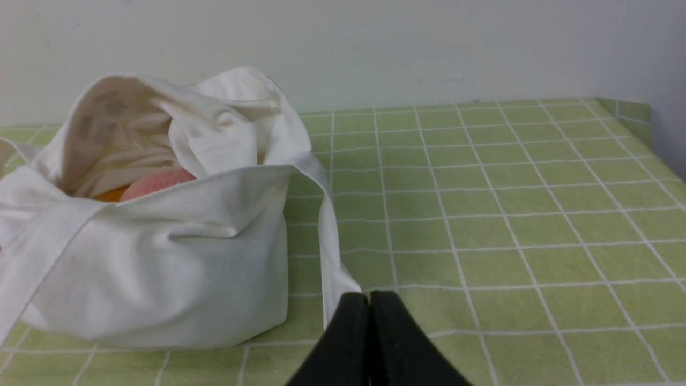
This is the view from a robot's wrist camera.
Prompt: depth check: the bag near (161, 258) beyond the surface at (630, 170)? Yes or no?
Response: No.

Prompt: So how far away from us is the surface at (667, 367) in this picture?
Response: The surface at (667, 367) lies at roughly 0.294 metres from the camera.

Prompt: Which is further off, the surface at (546, 253) or the surface at (263, 205)?
Response: Of the surface at (546, 253) and the surface at (263, 205), the one farther from the camera is the surface at (546, 253).

Prompt: Could you estimate how far the surface at (113, 313) is from the camera?
Response: Seen from the camera, the surface at (113, 313) lies at a depth of 0.241 metres.

Prompt: Along the viewing direction, how far away is the surface at (203, 295)?
Response: The camera sees the surface at (203, 295) at a depth of 0.249 metres.

Prompt: The surface at (192, 283) is how far from the camera?
Response: Measured from the camera, the surface at (192, 283) is 0.245 metres away.

